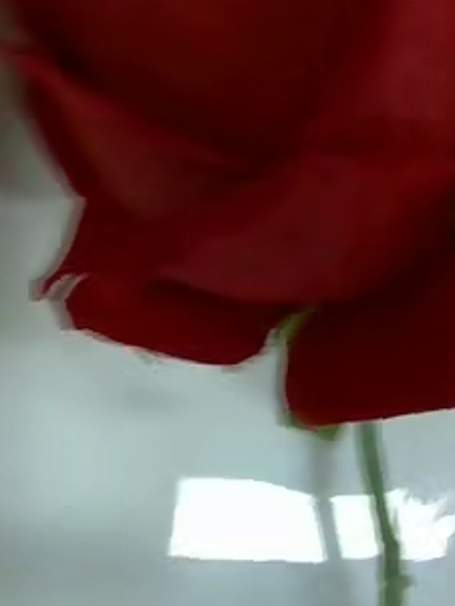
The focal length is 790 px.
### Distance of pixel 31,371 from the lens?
16.4 centimeters

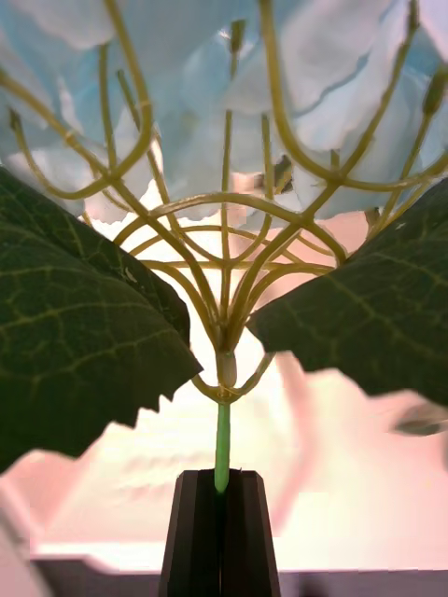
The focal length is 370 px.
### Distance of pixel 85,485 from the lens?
45.7 centimeters

